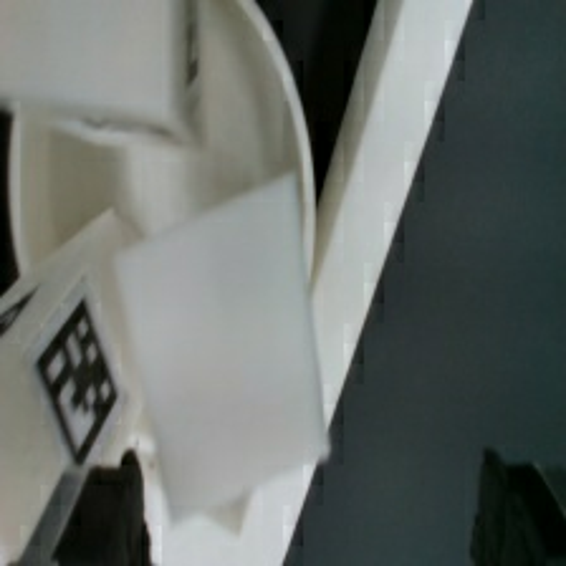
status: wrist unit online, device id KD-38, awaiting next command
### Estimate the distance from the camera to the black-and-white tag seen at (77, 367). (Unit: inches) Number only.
4.6

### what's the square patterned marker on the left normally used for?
it's normally used so a camera can identify an object and work out its position.

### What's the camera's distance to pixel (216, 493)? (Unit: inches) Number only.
3.5

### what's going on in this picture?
a close-up from above of some pale blocks in and around a rounded container, beside a plain dark area, with dark gripper tips at the bottom corners.

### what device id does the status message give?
the device id is KD-38.

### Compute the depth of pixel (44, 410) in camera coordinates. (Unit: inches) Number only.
4.1

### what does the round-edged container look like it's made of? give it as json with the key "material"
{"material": "plastic"}

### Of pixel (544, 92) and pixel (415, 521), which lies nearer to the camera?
pixel (544, 92)

